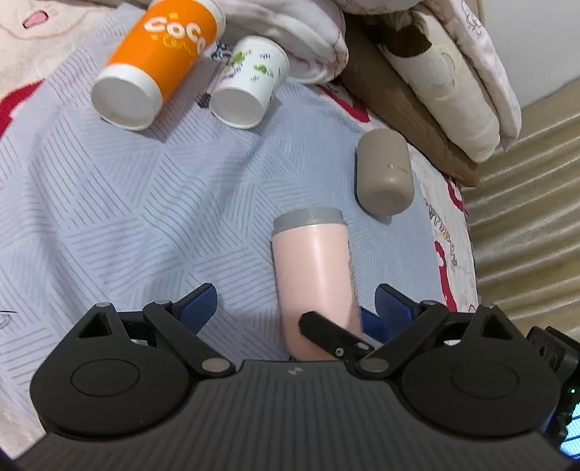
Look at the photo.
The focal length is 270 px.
the beige cup at (384, 170) further than 5.9 in from cam
Return a boolean.
Answer: true
Between the grey-lined bedspread at (127, 203) and the spot at pixel (272, 93), which is at greater depth?
Answer: spot at pixel (272, 93)
camera to the spot at pixel (174, 157) distance pls
Measure in inches. No need to be exact. Digits only.
Answer: 8
Which sits closer to the camera, the spot at pixel (329, 237) or the spot at pixel (73, 290), in this frame?
Answer: spot at pixel (73, 290)
